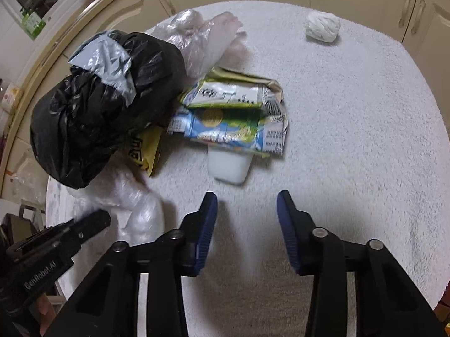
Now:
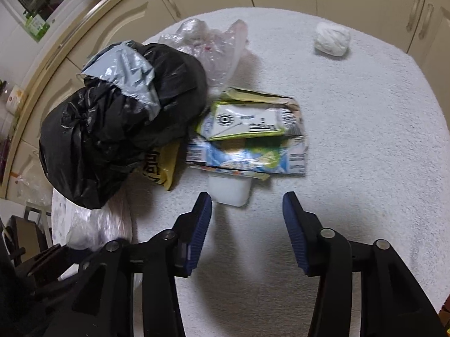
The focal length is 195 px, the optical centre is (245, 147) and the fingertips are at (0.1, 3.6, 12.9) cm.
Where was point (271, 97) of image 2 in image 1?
[253, 77]
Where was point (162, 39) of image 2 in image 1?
[157, 29]
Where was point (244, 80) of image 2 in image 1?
[239, 64]
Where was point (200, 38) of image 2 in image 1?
[193, 28]
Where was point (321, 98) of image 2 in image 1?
[312, 79]
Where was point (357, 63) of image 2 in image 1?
[347, 49]
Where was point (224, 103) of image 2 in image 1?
[210, 81]
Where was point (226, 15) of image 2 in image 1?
[221, 8]
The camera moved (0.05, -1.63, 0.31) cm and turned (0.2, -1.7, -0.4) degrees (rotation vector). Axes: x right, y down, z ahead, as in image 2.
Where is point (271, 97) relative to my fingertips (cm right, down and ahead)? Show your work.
Match in image 1: (253, 77)
Lens distortion: too large to triangulate
Estimated depth ≈ 13.1 cm
Right of the camera = (x − centre x) × depth ÷ focal length = (271 − 245) × 13.1 ÷ 195 = 1.7 cm
Down from the camera = (y − centre y) × depth ÷ focal length = (97 − 147) × 13.1 ÷ 195 = -3.4 cm
Offset = (right, down, depth) − fingertips = (1.7, -3.4, 13.1) − (0.1, 3.6, 12.9) = (1.6, -7.0, 0.2) cm
Is that point where the fingertips would close? no
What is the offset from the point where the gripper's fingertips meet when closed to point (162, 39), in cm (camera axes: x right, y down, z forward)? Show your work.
Match in image 1: (157, 29)
Lens distortion: too large to triangulate
Estimated depth ≈ 14.5 cm
Right of the camera ≈ -7.5 cm
Down from the camera ≈ -9.7 cm
Offset = (right, down, depth) − fingertips = (-7.5, -9.7, 14.5) − (0.1, 3.6, 12.9) = (-7.6, -13.3, 1.6) cm
Is that point where the fingertips would close? no
